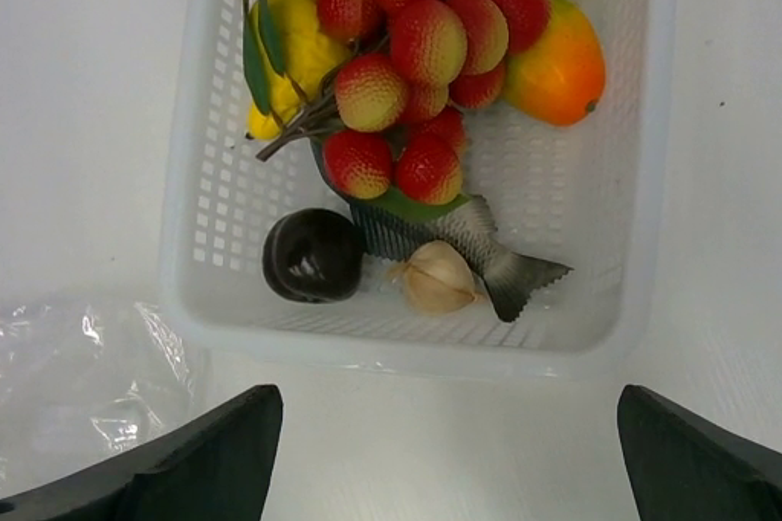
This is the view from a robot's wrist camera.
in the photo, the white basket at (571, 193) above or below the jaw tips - above
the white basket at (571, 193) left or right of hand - right
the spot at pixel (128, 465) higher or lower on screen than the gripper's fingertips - lower
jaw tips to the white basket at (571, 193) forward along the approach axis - 23.2cm
